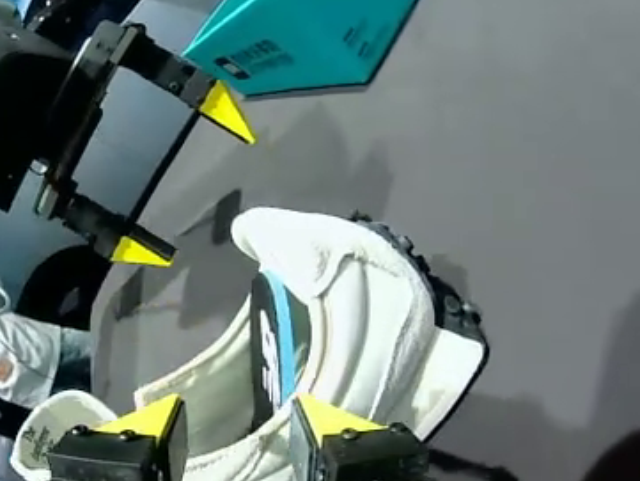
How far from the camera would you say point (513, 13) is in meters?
0.253

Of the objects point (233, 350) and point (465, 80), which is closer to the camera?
point (233, 350)

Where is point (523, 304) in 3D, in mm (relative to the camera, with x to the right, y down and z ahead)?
(105, 30, 170)

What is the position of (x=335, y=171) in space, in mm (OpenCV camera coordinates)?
(16, -63, 340)

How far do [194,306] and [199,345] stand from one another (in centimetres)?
6.6

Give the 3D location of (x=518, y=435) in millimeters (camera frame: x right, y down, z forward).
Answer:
(96, 85, 139)

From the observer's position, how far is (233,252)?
1.345 ft

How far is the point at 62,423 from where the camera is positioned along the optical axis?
12.4 cm

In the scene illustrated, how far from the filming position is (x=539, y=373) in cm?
14.7

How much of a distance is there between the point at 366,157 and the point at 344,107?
0.311ft

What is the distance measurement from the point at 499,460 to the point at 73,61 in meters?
0.300

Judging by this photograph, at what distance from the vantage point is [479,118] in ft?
0.798

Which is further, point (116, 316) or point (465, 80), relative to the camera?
point (116, 316)

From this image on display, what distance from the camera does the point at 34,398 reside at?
104.7 centimetres

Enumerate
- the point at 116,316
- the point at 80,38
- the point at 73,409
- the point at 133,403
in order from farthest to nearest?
the point at 80,38 > the point at 116,316 > the point at 133,403 > the point at 73,409

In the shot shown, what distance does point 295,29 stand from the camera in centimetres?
32.9

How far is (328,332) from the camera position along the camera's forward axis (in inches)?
5.15

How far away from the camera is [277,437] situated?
0.121 meters

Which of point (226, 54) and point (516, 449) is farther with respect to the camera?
point (226, 54)

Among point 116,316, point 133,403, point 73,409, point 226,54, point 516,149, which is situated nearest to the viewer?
point 73,409

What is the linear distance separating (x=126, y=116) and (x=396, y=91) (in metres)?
2.396

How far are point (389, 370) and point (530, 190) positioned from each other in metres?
0.136

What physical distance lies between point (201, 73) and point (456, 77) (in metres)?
0.208
